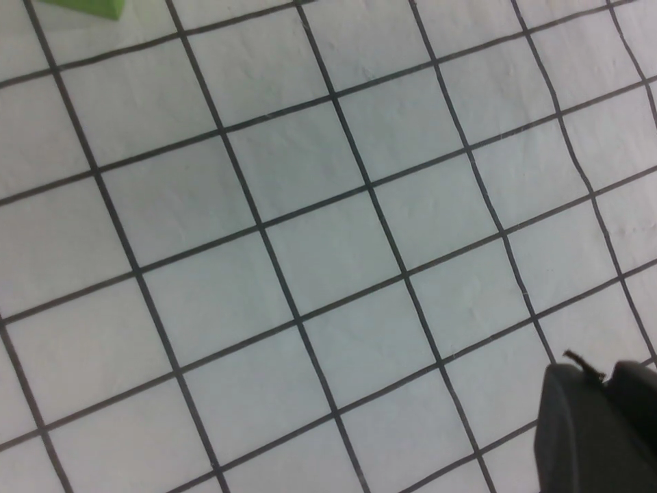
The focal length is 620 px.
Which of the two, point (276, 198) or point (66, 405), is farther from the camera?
point (276, 198)

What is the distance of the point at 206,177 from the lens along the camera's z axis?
0.786 ft

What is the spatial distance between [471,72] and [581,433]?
0.21m

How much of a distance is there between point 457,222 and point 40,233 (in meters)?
0.16

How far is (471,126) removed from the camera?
0.875 ft

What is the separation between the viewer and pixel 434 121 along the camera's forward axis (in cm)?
26.3

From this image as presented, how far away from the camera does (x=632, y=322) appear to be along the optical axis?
274 mm

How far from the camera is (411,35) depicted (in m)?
0.27

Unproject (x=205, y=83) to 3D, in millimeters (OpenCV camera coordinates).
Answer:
(-47, -63, 244)

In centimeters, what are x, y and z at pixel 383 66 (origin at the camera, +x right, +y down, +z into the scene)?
(2.3, -7.6, 26.1)

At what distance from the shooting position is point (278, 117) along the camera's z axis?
0.815ft

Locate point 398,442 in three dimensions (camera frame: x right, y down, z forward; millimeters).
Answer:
(28, 78, 245)

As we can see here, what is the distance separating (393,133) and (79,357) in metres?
0.15

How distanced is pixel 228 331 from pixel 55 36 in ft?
0.41

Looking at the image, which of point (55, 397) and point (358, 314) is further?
point (358, 314)

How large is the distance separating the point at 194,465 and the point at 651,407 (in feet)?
0.57

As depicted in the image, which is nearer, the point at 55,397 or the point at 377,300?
the point at 55,397

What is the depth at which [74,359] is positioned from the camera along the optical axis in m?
0.22

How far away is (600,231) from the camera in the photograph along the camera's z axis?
0.904 ft

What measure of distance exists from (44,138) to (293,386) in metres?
0.13

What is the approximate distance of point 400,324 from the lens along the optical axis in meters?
0.25
